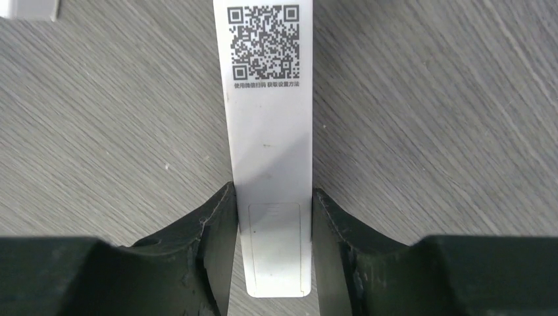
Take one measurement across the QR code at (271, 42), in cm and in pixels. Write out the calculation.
Physical span ≈ 2.4 cm
Opposite edges: (231, 44), (298, 41)
Span in pixels = √((298 - 231)² + (44 - 41)²) = 67 px
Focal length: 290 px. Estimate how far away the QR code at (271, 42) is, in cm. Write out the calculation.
Depth = focal length · physical span / span in pixels = 290 · 2.4 / 67 = 10.4 cm
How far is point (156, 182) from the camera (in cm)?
15.7
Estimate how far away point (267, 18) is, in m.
0.099
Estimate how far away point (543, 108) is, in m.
0.126
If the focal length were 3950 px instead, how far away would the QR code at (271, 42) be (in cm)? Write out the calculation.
Depth = focal length · physical span / span in pixels = 3950 · 2.4 / 67 = 141.5 cm
